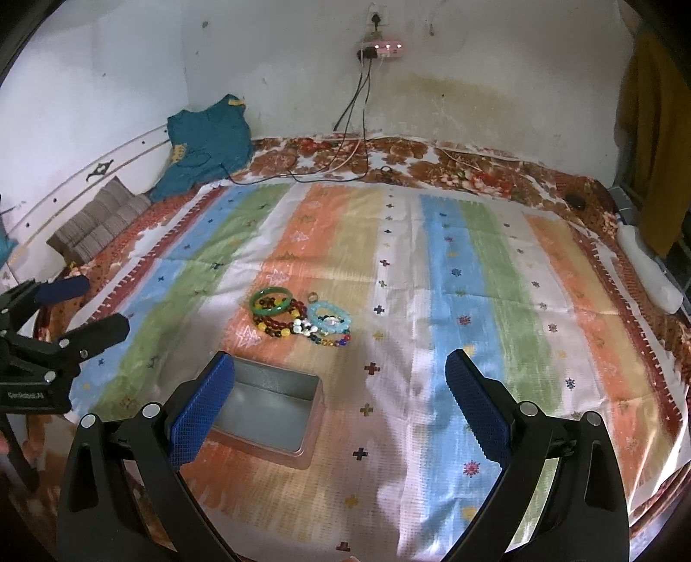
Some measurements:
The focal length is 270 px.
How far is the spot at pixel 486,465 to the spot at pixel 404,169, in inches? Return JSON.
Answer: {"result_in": 33.2}
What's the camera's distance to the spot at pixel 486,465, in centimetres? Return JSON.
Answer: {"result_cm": 22.4}
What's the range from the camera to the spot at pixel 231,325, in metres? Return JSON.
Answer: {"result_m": 0.383}
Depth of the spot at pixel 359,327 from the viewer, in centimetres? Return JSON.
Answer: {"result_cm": 38.7}
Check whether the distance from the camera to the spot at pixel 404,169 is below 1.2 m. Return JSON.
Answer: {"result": true}
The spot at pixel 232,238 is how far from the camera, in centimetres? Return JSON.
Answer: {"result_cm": 56.2}
